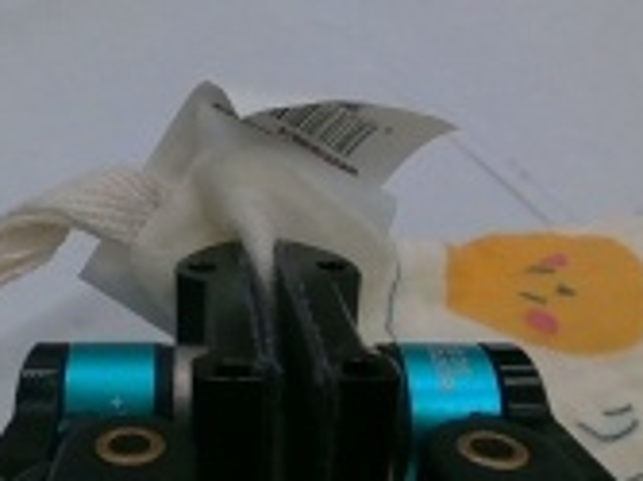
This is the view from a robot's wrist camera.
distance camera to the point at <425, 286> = 0.17 meters
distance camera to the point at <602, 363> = 0.17 meters
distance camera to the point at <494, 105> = 0.21 meters
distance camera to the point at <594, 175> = 0.20 meters
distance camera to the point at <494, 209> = 0.19 meters
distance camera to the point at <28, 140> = 0.19 meters
